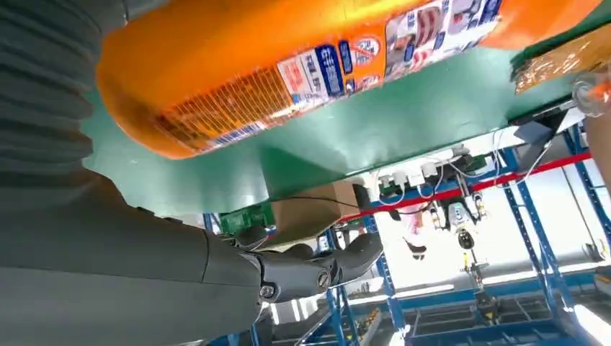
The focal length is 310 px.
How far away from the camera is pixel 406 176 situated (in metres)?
0.911

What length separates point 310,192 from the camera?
89.4 centimetres

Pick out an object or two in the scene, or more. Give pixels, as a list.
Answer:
- bottle (289, 65)
